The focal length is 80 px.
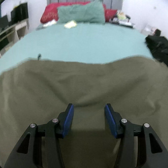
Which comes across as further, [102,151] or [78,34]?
[78,34]

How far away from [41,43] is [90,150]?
1.562ft

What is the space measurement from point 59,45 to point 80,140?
34.5cm

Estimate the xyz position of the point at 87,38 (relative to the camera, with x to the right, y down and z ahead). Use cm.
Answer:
(1.3, -23.3, 36.1)

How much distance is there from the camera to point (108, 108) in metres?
0.10

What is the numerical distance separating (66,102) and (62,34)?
0.47 metres

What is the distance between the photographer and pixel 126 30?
61.7 cm

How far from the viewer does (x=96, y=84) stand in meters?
0.13

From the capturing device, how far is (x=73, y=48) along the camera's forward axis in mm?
285

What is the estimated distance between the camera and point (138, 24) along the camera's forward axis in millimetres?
1154

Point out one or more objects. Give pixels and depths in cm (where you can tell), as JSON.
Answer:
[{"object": "olive-green garment", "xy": [90, 82], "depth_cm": 13.3}, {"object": "teal pillow", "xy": [81, 13]}, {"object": "bed", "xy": [87, 42], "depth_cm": 32.1}]

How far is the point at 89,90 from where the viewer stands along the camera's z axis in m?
0.13

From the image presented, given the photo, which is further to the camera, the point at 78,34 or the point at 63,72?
the point at 78,34

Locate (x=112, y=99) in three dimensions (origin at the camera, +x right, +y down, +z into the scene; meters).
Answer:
(0.044, 0.024, 0.119)

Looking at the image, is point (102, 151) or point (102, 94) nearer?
point (102, 151)

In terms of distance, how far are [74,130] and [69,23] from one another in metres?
0.77

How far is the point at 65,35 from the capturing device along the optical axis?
40.2cm

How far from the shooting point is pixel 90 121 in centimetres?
10.4
